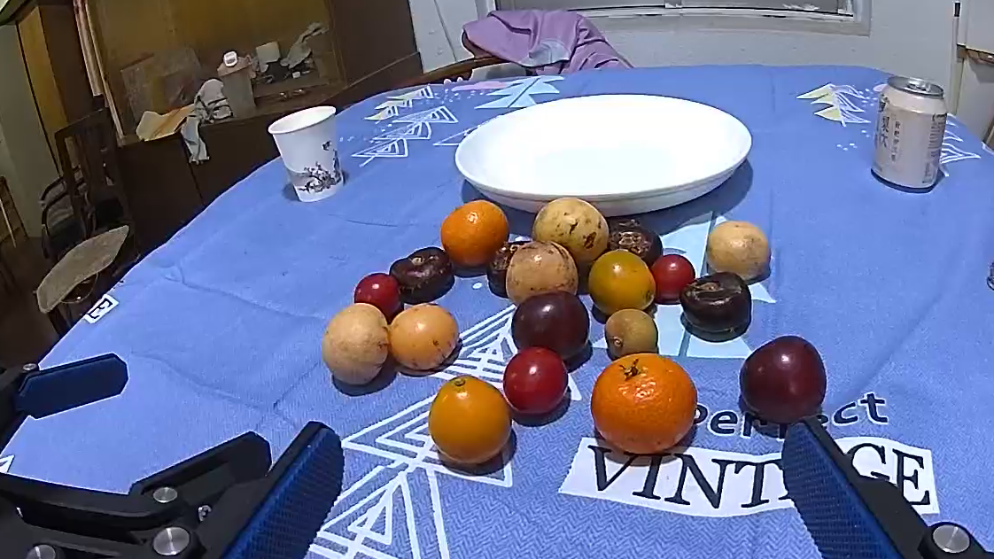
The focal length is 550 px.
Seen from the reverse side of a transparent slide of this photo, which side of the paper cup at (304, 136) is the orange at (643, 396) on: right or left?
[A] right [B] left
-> B
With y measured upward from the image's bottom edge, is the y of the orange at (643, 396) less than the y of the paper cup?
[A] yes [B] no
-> A
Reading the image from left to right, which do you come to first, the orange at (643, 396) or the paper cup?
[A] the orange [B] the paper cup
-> B
